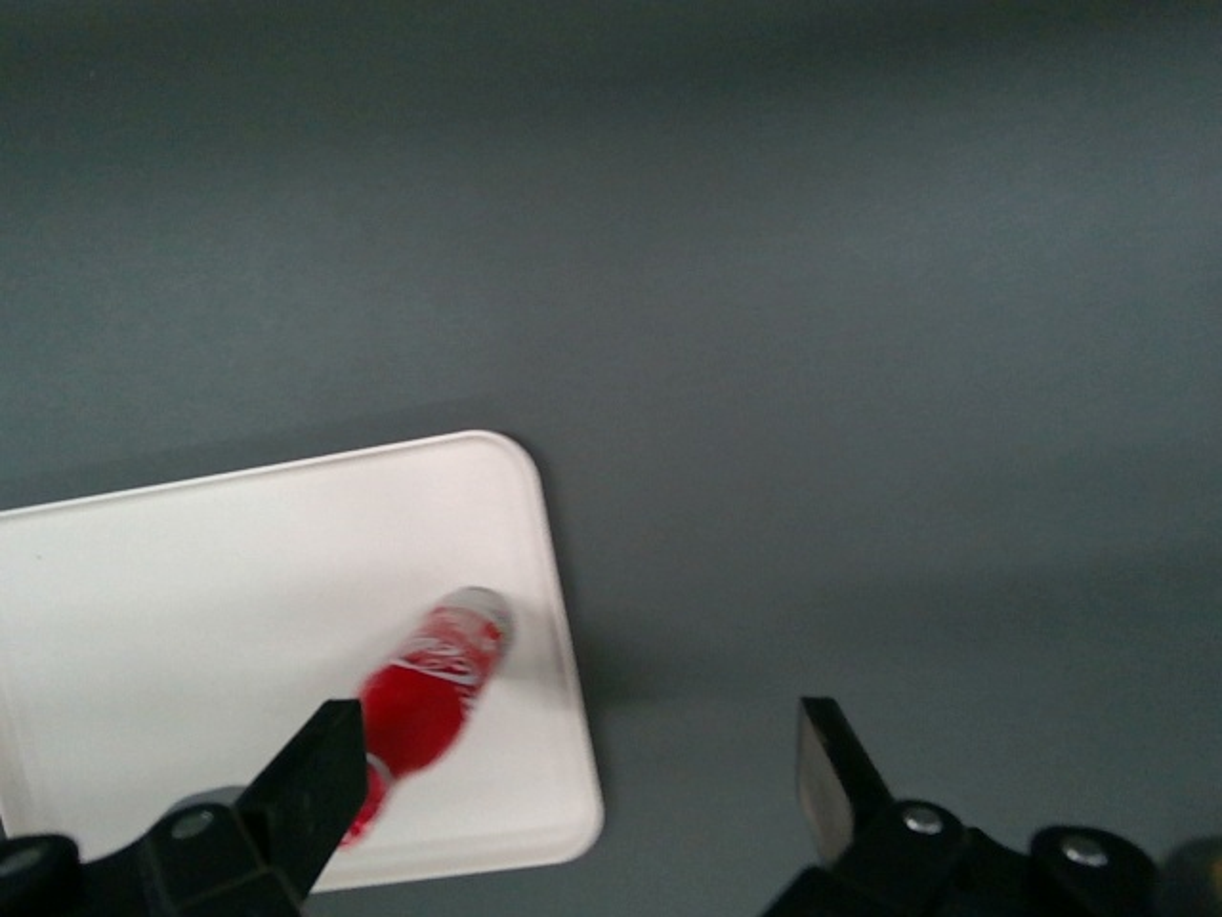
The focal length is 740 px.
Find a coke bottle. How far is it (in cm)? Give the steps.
Location: (417, 702)
Opposite edges: (373, 675), (449, 745)
Span in the image = √((449 - 373)² + (745 - 675)²) = 103 px
Real span ≈ 4.4 cm
Depth = focal length · real span / span in the image = 740 · 4.4 / 103 = 31.6 cm
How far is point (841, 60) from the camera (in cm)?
38.7
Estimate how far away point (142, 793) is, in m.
0.459
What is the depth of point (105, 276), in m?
0.421
